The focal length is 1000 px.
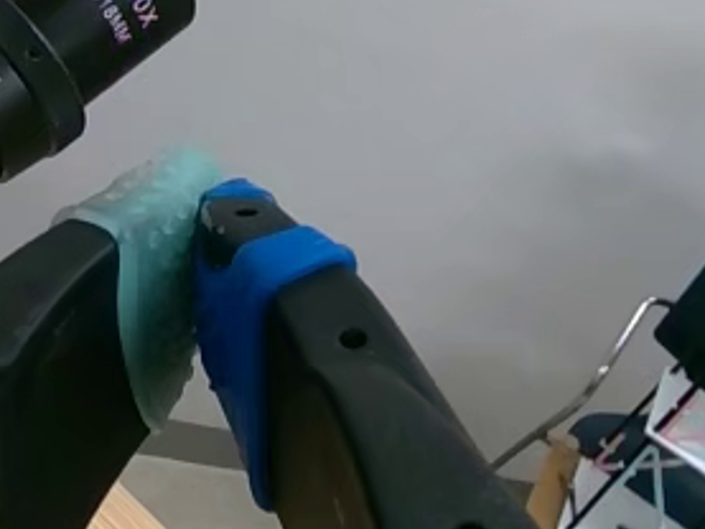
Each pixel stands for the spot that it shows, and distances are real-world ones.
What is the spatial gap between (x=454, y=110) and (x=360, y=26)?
0.545 ft

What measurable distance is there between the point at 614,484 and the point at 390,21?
59.0cm

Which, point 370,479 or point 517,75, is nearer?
point 370,479

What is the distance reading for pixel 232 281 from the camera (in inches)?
4.15

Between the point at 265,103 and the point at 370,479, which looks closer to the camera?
the point at 370,479

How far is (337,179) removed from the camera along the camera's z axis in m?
1.281

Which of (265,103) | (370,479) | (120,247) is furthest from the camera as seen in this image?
(265,103)

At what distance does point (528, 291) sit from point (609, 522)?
0.360 metres

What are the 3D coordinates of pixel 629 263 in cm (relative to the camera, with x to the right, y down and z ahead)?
(37.5, -0.3, 138.4)

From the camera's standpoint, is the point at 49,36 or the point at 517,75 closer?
the point at 49,36

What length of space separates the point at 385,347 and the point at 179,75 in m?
1.115

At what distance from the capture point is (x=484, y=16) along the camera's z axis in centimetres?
114.3

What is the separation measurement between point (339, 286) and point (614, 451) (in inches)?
46.19

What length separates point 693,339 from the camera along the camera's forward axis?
1.160 metres

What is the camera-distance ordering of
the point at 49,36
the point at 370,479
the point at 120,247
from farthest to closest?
the point at 49,36, the point at 120,247, the point at 370,479

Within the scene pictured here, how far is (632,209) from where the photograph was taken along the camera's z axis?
133.1cm

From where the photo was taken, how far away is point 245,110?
119.9 cm

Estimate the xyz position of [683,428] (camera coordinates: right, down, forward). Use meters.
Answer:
(0.344, 0.170, 1.074)

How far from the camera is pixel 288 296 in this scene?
0.316 feet

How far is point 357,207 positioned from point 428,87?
19.7cm

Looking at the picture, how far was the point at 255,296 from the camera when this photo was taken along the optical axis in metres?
0.100

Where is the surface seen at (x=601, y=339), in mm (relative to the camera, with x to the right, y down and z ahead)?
(355, 106, 1461)

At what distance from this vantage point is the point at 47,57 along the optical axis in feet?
0.558
